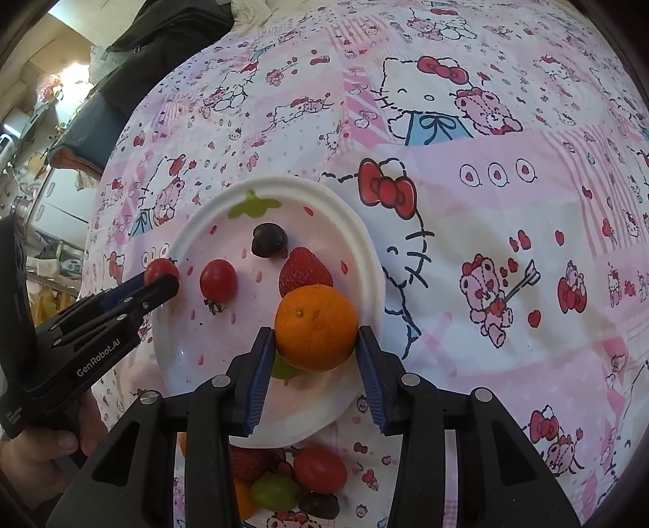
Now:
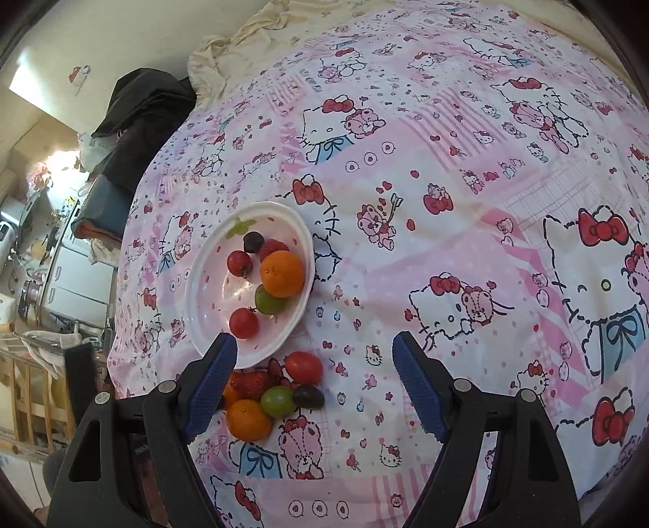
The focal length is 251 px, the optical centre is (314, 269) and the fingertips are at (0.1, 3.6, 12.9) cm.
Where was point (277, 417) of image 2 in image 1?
[270, 506]
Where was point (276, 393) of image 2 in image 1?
[274, 482]
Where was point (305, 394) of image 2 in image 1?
[316, 505]
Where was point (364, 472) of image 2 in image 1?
out of view
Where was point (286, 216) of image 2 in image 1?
[336, 216]
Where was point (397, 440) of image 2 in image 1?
out of view
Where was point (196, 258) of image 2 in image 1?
[180, 234]
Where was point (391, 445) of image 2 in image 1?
out of view
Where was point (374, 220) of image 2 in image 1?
[486, 286]
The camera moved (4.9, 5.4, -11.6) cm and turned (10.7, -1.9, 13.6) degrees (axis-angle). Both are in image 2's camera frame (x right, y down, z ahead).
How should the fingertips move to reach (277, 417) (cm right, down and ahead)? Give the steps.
In image 1: (270, 506)
Lens distortion: too large to triangulate
Depth ≈ 19.7 cm
Right of the camera ≈ -3.4 cm
Down from the camera ≈ 13.3 cm
Offset = (right, down, depth) − fingertips = (-3.4, 13.3, 19.7) − (0.1, 3.6, 12.9) = (-3.5, 9.7, 6.8) cm
Would the fingertips close on that exact spot? no
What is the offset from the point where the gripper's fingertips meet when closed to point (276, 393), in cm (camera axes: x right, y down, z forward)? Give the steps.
In image 1: (274, 482)
Lens distortion: too large to triangulate
Depth ≈ 20.2 cm
Right of the camera ≈ -3.4 cm
Down from the camera ≈ 11.0 cm
Offset = (right, down, depth) − fingertips = (-3.4, 11.0, 20.2) − (0.1, 3.6, 12.9) = (-3.5, 7.4, 7.3) cm
Would the fingertips close on that exact spot? no
